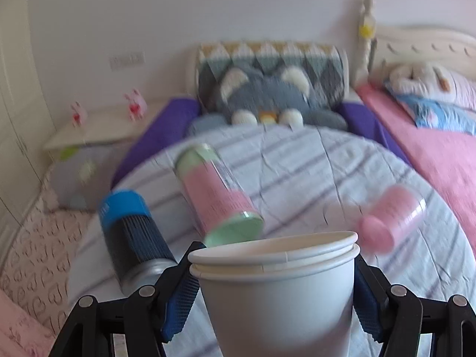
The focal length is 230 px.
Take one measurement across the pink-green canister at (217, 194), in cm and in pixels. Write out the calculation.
Physical size ≈ 5.7 cm
Edges: (191, 206), (240, 185)
Size in the image = √((240 - 191)² + (206 - 185)²) = 53 px
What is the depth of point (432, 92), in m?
0.847
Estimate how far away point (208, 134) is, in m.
0.427
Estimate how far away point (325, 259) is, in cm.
7.3
